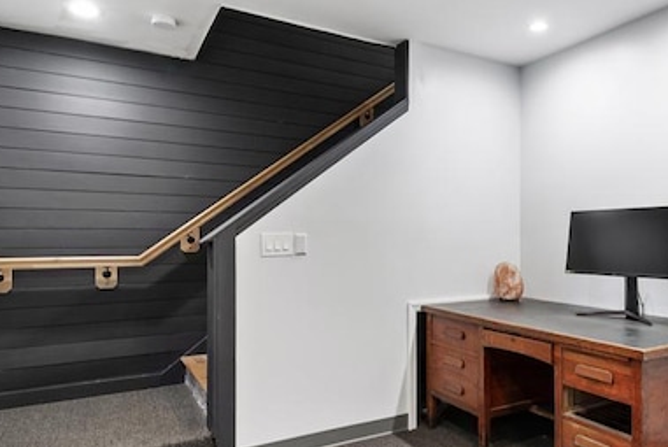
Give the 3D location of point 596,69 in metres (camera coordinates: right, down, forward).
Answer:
(1.62, -0.95, 3.05)

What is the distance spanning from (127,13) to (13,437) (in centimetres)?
233

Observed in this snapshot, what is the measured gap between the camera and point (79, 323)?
11.7ft

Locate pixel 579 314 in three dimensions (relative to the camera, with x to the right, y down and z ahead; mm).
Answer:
(1350, 502, 2712)

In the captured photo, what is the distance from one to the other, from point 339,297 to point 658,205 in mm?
1851

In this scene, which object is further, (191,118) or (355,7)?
(191,118)

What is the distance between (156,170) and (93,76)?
69cm

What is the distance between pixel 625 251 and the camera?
8.32 feet

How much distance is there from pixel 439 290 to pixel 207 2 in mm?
2142

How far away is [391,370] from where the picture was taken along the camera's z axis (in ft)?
10.4

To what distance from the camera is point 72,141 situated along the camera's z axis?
11.7 feet

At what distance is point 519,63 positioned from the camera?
3.61 m

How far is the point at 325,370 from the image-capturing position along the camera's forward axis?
9.88 feet

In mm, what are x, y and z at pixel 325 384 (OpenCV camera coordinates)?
(-35, 918, 3007)

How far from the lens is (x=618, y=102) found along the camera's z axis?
290cm

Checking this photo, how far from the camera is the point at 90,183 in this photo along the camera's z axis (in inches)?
142

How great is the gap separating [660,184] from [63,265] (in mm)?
3397

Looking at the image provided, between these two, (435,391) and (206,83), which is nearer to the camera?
(435,391)

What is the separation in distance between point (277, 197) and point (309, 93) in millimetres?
1496

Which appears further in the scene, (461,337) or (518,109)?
(518,109)

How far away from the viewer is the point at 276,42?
159 inches
